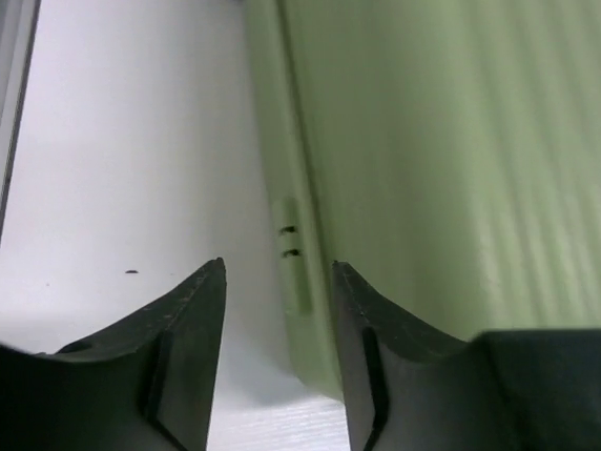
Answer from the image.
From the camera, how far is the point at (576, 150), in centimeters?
I'd say 20.4 cm.
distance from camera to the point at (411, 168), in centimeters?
Close to 20.1 cm.
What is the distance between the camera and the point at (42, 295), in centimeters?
The camera is 31.0 cm from the point at (42, 295).
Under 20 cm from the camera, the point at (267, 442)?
no
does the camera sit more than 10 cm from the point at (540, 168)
yes
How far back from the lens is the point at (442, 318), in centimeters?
Looks like 19.0 cm.
